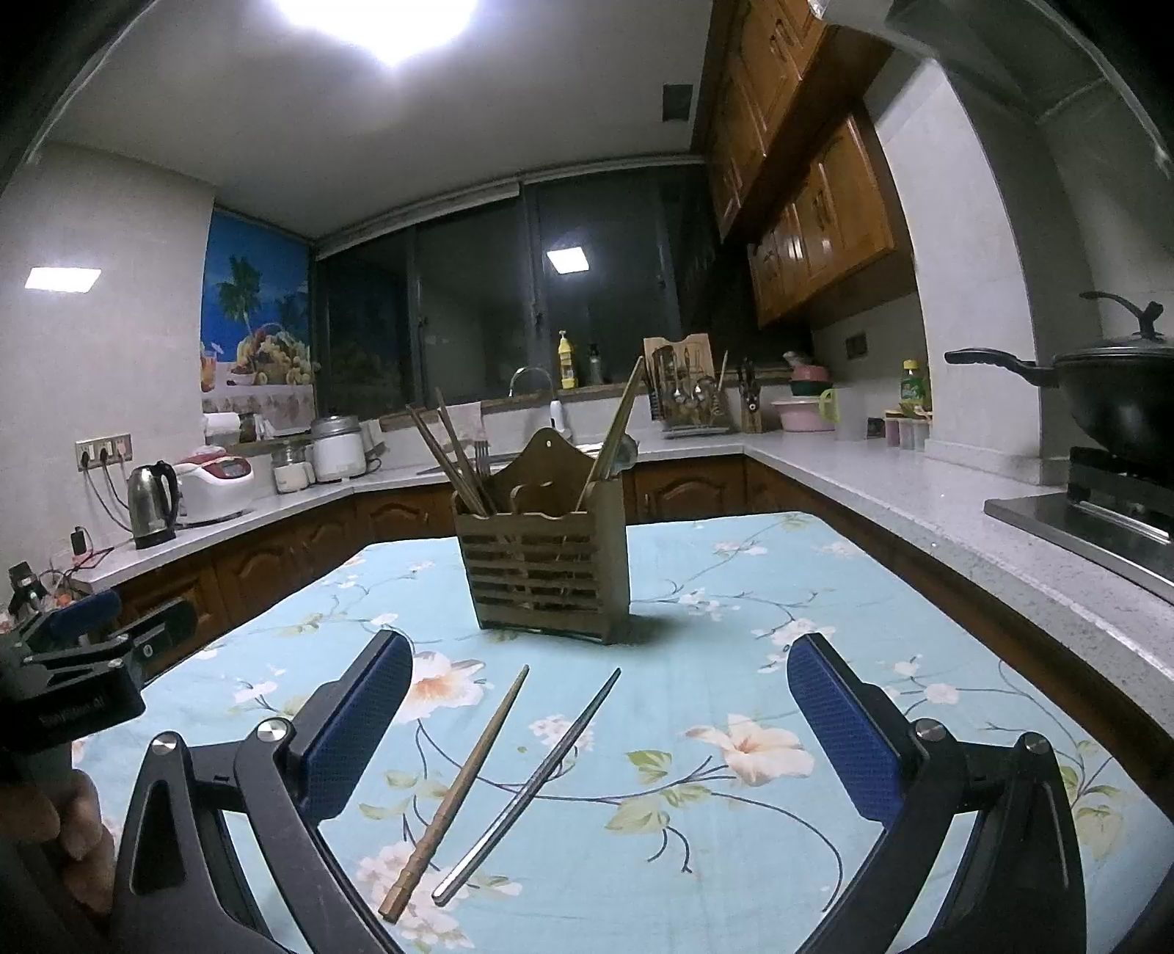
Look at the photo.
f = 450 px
Cutting a taut straight cable from the camera to each object, which object, the rice cooker at (336, 435) or the metal chopstick at (503, 823), gets the shorter cable?
=> the metal chopstick
The rice cooker at (336, 435) would end up on which side, left or right, if the picture were turned through 360°?
=> left
To blur out the rice cooker at (336, 435) for privacy, which half of the image should I blur, right or left?
=> left
In a depth map where nearer surfaces are rendered brighter, which of the rice cooker at (336, 435) or the wooden chopstick at (413, 866) would appear darker?
=> the rice cooker
Sweeping upward from the bottom border of the picture, would the rice cooker at (336, 435) be reached after the wooden chopstick at (413, 866)?
=> yes
